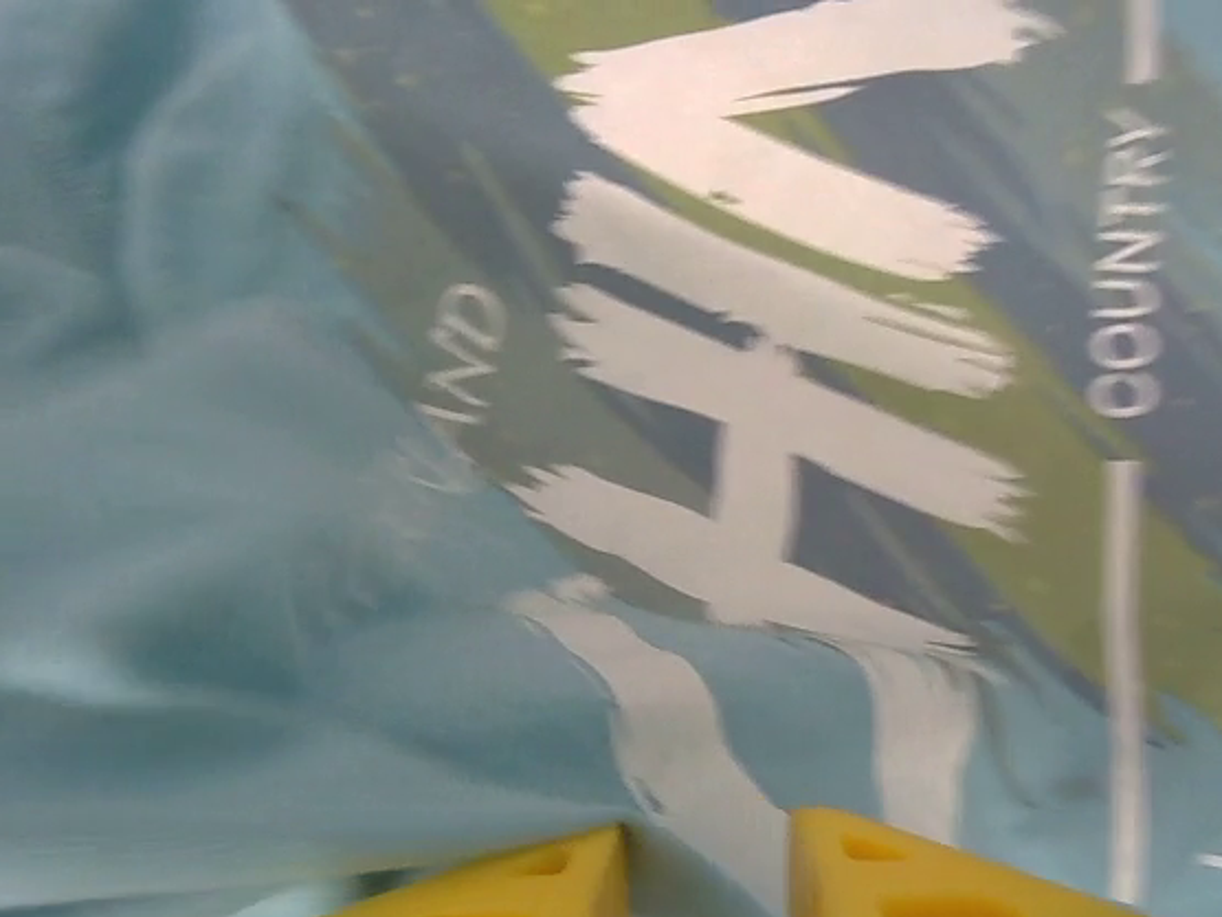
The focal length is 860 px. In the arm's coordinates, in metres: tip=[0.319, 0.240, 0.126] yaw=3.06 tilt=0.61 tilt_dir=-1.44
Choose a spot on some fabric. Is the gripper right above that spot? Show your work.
Fabric: pixel (682, 418)
Spot straight below the gripper: (764, 764)
Error right in the picture ≈ -0.018 m
Error up in the picture ≈ 0.079 m
Picture right, in the arm's axes = (cos(yaw), sin(yaw)) = (cos(3.06), sin(3.06)) = (-0.997, 0.082)
Picture up, in the arm's axes = (-sin(yaw), cos(yaw)) = (-0.082, -0.997)
Move = error right * picture right + error up * picture up = -0.018 * (-0.997, 0.082) + 0.079 * (-0.082, -0.997) = (0.011, -0.080) m
Goal = tip + move = (0.319, 0.240) + (0.011, -0.080) = (0.330, 0.160) m
Length of the move = sqrt(0.011^2 + (-0.080)^2) = 0.081 m
Lined up (within 0.02 m)? 0.081 >= 0.02, so no
